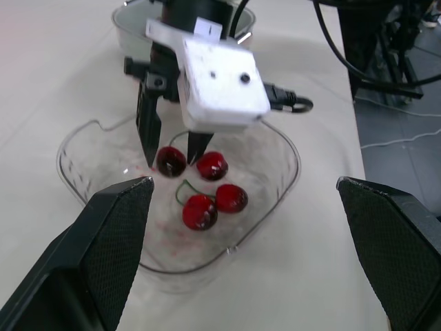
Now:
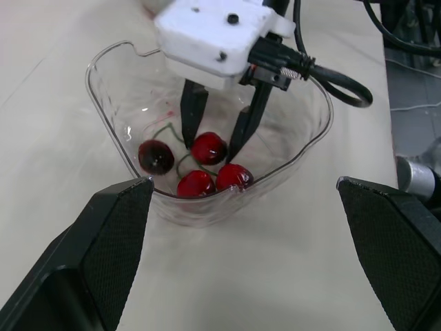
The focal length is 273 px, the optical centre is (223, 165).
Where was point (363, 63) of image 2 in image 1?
[334, 115]
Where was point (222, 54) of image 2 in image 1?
moved
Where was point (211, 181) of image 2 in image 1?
moved
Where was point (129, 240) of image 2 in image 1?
on the gripper
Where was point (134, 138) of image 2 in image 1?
hidden
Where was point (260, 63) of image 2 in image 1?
moved
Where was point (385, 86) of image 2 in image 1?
[356, 137]
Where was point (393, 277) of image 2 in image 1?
on the gripper
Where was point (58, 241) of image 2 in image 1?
on the gripper
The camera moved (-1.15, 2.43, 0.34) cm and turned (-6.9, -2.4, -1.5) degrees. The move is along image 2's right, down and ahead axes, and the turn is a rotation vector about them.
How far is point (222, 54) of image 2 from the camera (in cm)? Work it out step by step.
Same point in image 1: it moved, so can't triangulate
Depth: about 12.1 cm
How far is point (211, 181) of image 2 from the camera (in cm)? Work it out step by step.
Same point in image 1: it moved, so can't triangulate
Depth: about 22.8 cm
